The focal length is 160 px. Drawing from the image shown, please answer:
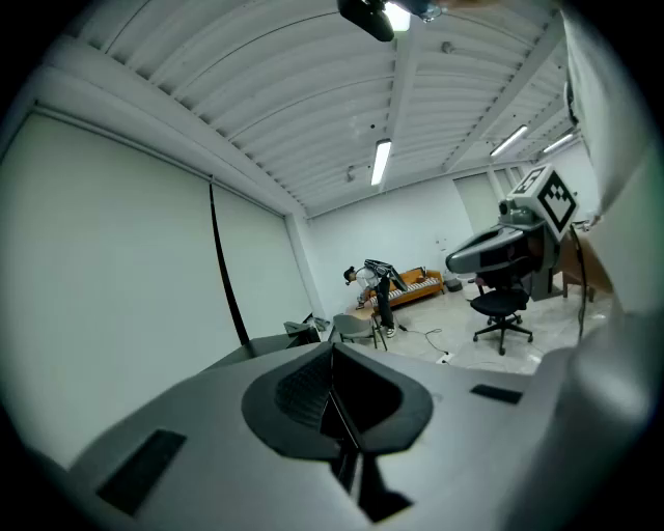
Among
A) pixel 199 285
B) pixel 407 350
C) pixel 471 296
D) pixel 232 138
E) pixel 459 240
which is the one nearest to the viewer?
pixel 199 285

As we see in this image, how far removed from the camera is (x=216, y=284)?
1.178 metres

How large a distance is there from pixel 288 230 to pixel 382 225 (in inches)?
89.15

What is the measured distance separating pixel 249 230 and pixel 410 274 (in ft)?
11.472

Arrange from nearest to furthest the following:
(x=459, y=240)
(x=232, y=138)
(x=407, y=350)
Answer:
1. (x=232, y=138)
2. (x=407, y=350)
3. (x=459, y=240)

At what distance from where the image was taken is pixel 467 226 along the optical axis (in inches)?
134.38

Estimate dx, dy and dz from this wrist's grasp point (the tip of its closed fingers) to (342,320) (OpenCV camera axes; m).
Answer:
(0.117, 0.598, 1.641)

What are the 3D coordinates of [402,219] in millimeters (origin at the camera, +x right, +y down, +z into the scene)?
(1775, -1161, 3694)

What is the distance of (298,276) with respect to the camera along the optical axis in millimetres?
2950

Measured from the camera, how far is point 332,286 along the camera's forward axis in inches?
154.53

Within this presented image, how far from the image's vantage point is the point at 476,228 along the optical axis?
3373mm

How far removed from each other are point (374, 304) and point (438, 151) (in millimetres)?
3663

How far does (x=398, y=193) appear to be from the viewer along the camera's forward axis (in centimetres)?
370.4

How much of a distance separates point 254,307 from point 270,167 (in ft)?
6.385

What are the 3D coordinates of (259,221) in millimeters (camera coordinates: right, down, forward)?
(-1082, -655, 2181)

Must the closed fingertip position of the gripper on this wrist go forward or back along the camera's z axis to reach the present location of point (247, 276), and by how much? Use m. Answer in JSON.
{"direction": "forward", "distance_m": 1.475}

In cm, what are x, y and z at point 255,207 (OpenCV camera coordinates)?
(-116.1, -87.1, 216.7)

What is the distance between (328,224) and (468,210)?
3.963 m

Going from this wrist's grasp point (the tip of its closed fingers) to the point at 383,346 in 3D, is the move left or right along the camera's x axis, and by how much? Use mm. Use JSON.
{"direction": "right", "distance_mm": 748}

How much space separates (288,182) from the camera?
2.534 metres

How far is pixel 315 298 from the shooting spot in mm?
3061

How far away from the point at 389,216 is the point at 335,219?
4.533 ft

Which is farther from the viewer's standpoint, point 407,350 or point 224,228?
point 407,350

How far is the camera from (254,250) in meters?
1.861

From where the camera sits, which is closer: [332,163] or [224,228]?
[224,228]

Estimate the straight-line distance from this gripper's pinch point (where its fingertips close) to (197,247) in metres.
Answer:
1.491

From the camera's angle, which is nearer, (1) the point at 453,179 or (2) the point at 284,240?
(2) the point at 284,240
